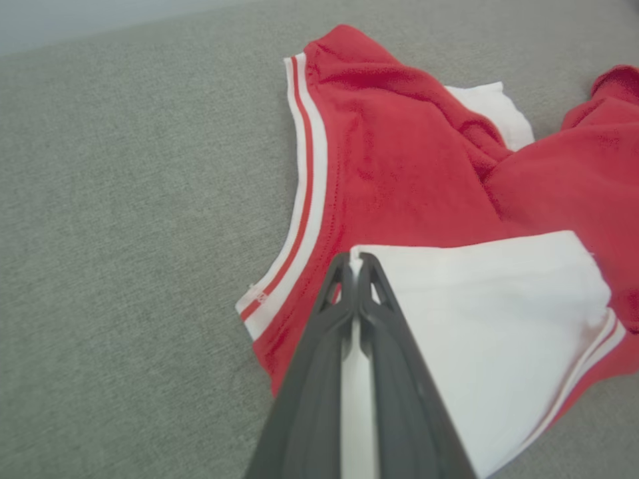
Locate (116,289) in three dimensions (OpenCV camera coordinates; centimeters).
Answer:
(-9.1, 2.2, 14.6)

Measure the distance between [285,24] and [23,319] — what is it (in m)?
0.24

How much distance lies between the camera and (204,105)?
0.641 feet

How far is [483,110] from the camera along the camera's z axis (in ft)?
0.67

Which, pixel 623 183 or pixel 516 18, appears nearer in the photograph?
pixel 623 183

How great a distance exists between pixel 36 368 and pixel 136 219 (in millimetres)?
75

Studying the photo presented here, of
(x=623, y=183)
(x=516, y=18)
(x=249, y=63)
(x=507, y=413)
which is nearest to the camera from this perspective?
(x=507, y=413)

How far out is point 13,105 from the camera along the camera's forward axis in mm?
191

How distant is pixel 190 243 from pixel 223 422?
81mm

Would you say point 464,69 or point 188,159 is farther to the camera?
point 464,69

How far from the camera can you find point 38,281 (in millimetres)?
145

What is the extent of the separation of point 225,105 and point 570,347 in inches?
8.64

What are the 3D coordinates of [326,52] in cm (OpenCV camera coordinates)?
(0.5, -11.3, 19.3)

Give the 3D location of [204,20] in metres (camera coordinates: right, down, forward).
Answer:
(-0.084, -0.162, 0.242)

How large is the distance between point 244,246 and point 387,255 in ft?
0.23

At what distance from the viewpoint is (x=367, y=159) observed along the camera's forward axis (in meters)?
0.17

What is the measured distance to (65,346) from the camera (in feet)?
0.44

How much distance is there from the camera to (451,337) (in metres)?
0.12

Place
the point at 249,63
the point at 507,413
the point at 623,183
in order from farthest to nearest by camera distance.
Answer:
the point at 249,63 > the point at 623,183 > the point at 507,413

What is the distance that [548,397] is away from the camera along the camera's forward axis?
120 mm

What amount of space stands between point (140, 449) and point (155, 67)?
0.700 ft

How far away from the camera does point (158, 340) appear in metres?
0.14
